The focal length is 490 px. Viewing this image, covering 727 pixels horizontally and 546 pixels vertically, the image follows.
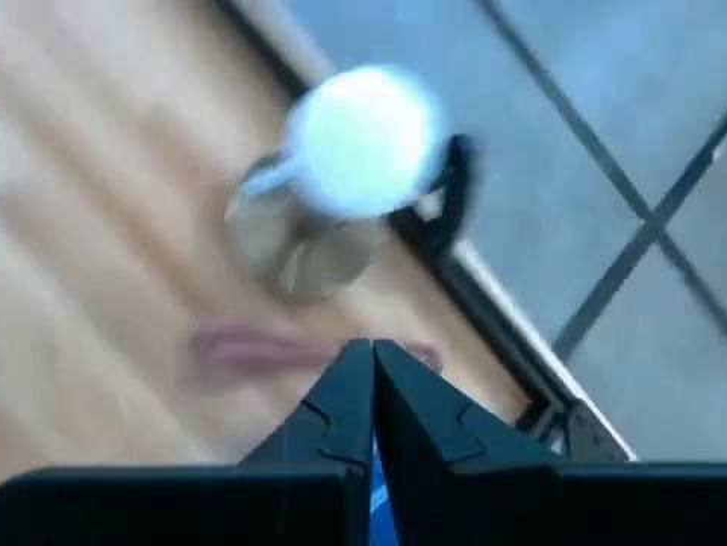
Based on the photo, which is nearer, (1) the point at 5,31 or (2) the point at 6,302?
(2) the point at 6,302

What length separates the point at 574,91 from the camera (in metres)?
1.798

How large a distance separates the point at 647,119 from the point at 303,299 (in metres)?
2.045

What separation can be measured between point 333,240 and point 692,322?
1.884m

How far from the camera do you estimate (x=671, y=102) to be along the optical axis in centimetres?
202.0

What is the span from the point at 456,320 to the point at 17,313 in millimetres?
281

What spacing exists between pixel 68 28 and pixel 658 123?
216.1 cm

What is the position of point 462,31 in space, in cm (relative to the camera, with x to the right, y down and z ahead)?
(32.3, -79.5, 163.5)

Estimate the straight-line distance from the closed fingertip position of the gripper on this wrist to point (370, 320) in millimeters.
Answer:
230

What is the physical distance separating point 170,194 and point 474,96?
147.9cm

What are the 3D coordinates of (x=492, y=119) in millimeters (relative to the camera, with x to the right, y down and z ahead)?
(414, -496, 1613)

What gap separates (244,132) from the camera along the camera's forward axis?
0.327 m

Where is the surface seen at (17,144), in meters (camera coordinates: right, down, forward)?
(-0.199, -0.073, 0.266)

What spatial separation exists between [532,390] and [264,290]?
214mm

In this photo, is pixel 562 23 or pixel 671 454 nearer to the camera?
pixel 671 454

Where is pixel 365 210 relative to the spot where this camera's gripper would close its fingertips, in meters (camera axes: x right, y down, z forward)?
(-0.002, -0.046, 0.104)

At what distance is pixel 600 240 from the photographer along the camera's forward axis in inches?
66.44

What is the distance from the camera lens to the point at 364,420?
69 millimetres

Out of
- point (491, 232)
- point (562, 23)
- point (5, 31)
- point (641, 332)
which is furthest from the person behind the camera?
point (562, 23)

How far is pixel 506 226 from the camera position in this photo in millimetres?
1531

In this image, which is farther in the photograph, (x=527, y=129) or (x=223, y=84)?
(x=527, y=129)

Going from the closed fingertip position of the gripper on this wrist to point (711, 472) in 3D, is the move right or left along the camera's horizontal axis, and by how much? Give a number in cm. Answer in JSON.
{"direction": "right", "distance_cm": 2.2}

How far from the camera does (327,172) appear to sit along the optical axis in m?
0.201

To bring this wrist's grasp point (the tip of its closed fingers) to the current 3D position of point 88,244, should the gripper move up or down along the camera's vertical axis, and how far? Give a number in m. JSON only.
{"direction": "up", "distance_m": 0.035}

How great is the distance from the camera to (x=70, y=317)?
261mm

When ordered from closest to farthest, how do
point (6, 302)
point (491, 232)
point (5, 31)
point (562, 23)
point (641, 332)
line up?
point (6, 302), point (5, 31), point (491, 232), point (641, 332), point (562, 23)

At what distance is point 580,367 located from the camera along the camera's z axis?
1523mm
